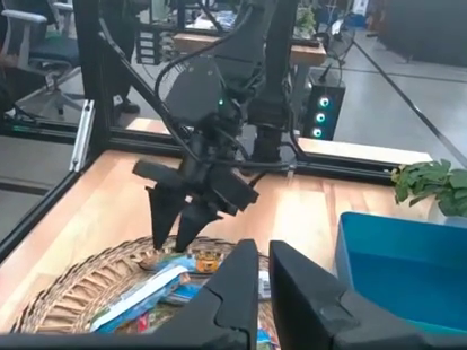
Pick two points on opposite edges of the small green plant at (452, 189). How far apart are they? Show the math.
Physical size ≈ 7.6 cm
Opposite edges: (448, 216), (457, 168)
Apparent size = √((457 - 448)² + (216 - 168)²) = 49 px
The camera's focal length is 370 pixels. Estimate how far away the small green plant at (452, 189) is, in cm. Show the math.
Depth = focal length × physical size / apparent size = 370 × 7.6 / 49 = 57.4 cm
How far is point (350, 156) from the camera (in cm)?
86.9
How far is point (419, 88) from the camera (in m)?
5.020
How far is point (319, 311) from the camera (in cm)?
6.6
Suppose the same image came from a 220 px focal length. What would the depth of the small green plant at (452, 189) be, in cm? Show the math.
Depth = focal length × physical size / apparent size = 220 × 7.6 / 49 = 34.1 cm
